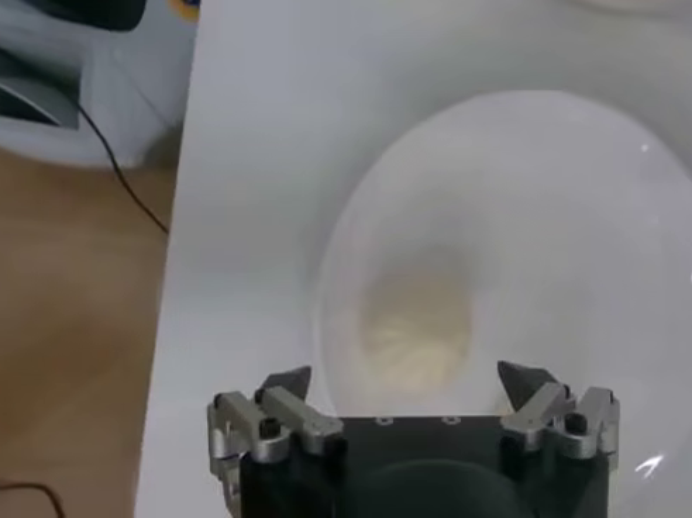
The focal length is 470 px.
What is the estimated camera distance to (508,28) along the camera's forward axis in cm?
33.5

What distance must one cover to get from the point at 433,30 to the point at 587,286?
0.727 ft

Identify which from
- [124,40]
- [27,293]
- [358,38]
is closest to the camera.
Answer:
[358,38]

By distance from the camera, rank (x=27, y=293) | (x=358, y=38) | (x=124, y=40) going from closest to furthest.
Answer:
(x=358, y=38)
(x=124, y=40)
(x=27, y=293)

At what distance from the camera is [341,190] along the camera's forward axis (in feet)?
1.092

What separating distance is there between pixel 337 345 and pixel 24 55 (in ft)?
2.713

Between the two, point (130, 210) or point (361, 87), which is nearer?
point (361, 87)

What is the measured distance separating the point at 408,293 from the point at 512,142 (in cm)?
13.0

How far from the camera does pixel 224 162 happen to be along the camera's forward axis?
328mm

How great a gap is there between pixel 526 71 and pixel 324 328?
0.787 feet

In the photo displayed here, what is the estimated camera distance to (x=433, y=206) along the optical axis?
32.7cm

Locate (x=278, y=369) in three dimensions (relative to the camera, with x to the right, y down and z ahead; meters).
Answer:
(-0.047, 0.078, 0.334)

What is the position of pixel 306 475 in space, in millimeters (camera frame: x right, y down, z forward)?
(-11, 64, 138)

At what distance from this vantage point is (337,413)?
0.331 meters

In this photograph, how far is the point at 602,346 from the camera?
0.344 metres

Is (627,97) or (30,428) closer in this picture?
(627,97)

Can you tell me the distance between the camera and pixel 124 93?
0.810 m

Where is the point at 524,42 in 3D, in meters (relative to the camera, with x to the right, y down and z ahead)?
(0.133, -0.160, 0.336)

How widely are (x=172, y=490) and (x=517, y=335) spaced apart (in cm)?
27.0

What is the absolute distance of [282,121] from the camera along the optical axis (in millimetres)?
329

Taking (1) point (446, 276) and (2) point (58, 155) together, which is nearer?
(1) point (446, 276)

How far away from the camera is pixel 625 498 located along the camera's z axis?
1.160ft

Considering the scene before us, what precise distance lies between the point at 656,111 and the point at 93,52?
2.682 feet
